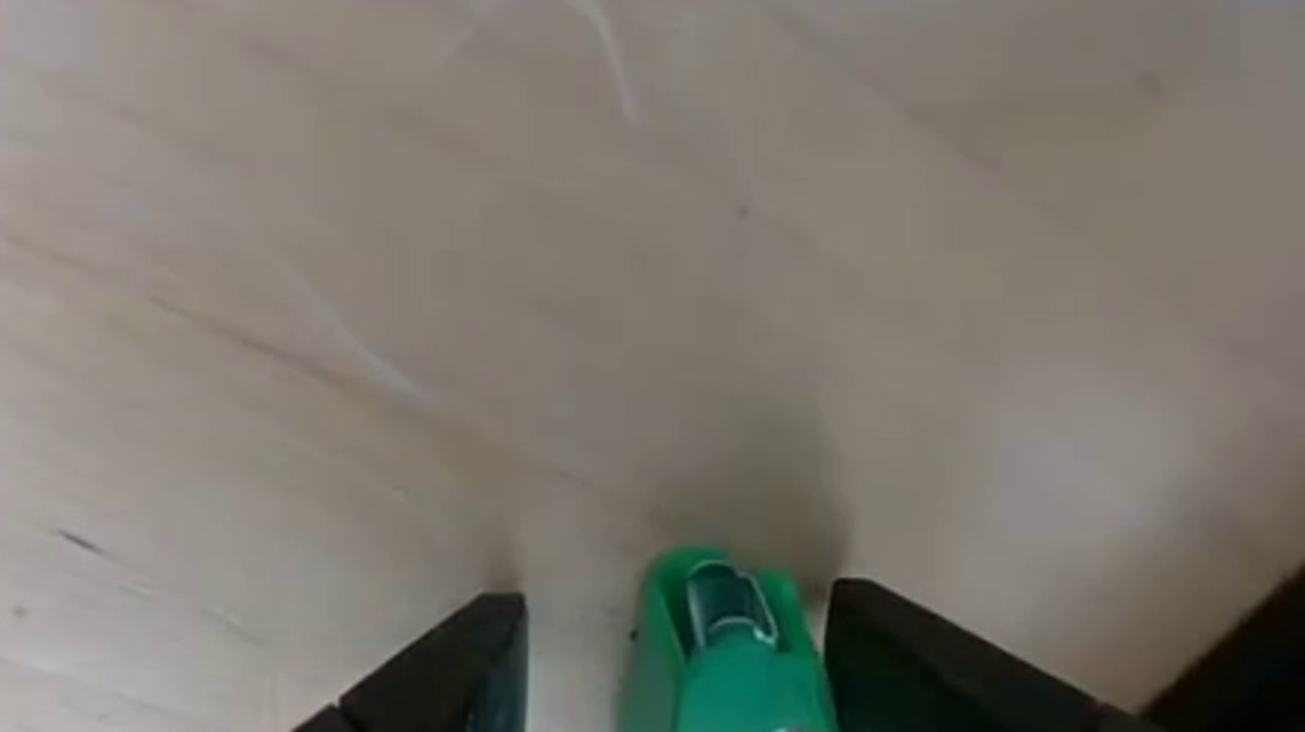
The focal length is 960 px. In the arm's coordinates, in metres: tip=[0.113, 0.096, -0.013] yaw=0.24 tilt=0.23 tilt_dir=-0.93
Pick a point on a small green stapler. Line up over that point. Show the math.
Small green stapler: at (722, 724)
Where the gripper would land: (668, 619)
Offset right in the picture ≈ 0.002 m
Offset up in the picture ≈ 0.003 m
Picture right, in the arm's axes = (cos(yaw), sin(yaw)) = (cos(0.24), sin(0.24)) = (0.971, 0.238)
Picture up, in the arm's axes = (-sin(yaw), cos(yaw)) = (-0.238, 0.971)
Move = offset right · picture right + offset up · picture up = 0.002 · (0.971, 0.238) + 0.003 · (-0.238, 0.971) = (0.001, 0.003) m
New position = tip + move = (0.113, 0.096) + (0.001, 0.003) = (0.114, 0.099) m
Distance to move = √(0.001² + 0.003²) = 0.003 m
Lined up to begin with (within 0.02 m)? 0.003 < 0.02, so yes
